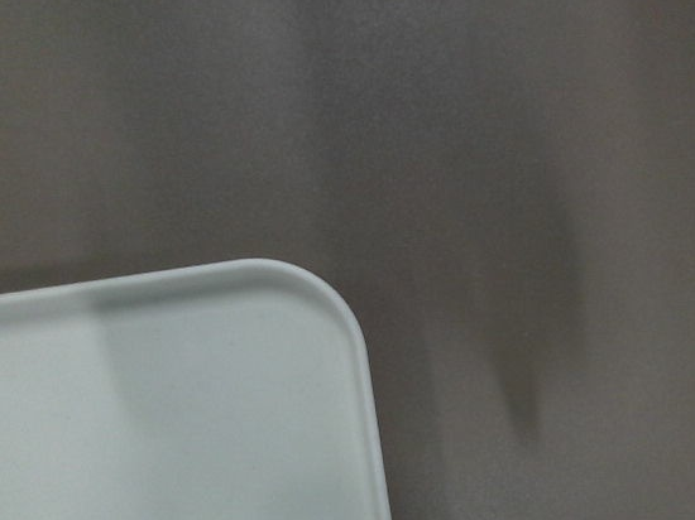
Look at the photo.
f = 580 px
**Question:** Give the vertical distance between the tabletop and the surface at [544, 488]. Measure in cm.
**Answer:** 0.0 centimeters.

